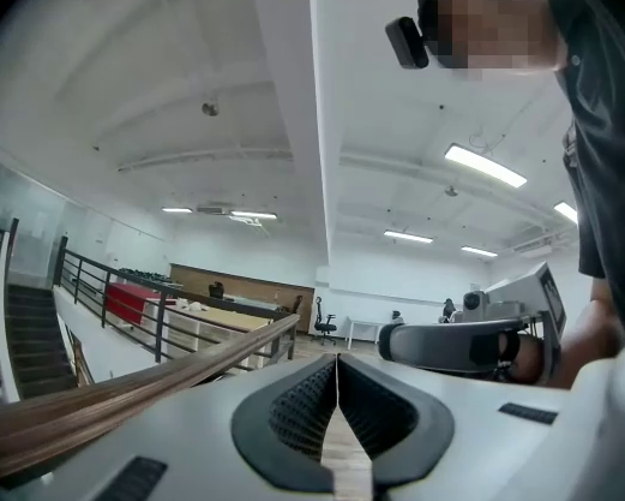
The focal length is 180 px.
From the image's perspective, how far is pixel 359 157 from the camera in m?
2.760

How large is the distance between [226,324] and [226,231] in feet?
15.775

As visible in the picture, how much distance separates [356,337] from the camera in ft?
15.770

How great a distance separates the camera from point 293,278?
5.306 meters

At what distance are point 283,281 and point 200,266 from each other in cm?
290.0

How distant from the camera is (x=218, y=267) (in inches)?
218.79

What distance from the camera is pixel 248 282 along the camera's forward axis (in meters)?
5.417

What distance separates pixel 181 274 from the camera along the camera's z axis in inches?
224.30

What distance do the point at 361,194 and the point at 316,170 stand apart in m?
2.613

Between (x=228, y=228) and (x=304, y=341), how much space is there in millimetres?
4229

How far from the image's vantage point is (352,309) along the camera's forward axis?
16.335 ft

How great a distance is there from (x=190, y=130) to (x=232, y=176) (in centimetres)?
127.9

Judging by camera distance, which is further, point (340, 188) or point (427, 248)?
point (427, 248)

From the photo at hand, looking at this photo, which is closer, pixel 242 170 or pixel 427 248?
pixel 242 170

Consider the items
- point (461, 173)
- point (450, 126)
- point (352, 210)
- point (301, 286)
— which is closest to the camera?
point (450, 126)

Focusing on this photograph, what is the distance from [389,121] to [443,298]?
5.089 metres

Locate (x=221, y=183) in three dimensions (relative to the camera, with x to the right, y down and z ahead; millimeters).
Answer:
(-2151, -1594, 4050)

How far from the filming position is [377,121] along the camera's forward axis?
2212 mm

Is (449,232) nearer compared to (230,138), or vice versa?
(230,138)

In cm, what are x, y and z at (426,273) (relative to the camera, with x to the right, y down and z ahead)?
(349.2, 65.5, 488.8)

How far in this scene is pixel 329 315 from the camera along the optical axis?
4.636m

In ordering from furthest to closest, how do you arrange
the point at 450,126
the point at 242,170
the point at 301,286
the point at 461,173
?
the point at 301,286, the point at 242,170, the point at 461,173, the point at 450,126

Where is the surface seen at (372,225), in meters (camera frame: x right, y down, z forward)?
(1.588, -0.696, 4.674)
